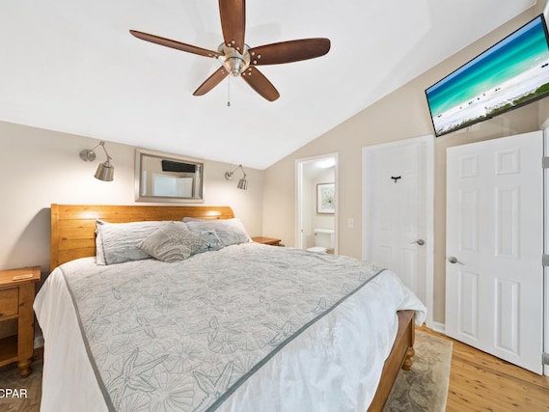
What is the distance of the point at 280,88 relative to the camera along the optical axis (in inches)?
97.9

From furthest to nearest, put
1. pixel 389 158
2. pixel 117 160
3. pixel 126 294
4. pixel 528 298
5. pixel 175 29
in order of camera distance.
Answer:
pixel 389 158, pixel 117 160, pixel 528 298, pixel 175 29, pixel 126 294

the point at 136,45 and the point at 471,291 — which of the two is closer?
the point at 136,45

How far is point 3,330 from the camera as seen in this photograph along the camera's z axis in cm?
195

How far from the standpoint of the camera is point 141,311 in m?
1.10

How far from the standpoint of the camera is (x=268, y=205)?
4350 mm

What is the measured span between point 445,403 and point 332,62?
2.92m

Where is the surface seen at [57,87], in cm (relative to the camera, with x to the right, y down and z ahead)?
(-178, -97, 181)

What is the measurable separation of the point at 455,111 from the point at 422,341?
2300 mm

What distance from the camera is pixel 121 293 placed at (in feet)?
4.29

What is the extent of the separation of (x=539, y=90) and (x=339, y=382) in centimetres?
239

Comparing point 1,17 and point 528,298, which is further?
point 528,298

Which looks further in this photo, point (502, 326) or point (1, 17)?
point (502, 326)

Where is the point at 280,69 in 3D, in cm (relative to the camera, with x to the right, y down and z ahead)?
(5, -133, 224)

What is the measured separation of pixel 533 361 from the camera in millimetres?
1940

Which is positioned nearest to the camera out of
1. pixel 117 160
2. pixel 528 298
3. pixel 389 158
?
pixel 528 298

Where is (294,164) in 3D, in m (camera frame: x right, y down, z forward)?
(0.33, -0.72, 3.97)

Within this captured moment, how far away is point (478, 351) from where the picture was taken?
2230 millimetres

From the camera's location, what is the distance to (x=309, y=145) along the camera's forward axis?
380cm

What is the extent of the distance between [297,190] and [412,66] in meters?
2.18

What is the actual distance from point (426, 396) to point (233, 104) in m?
3.08

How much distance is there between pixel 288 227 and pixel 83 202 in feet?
9.38

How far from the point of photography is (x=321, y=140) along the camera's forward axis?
143 inches
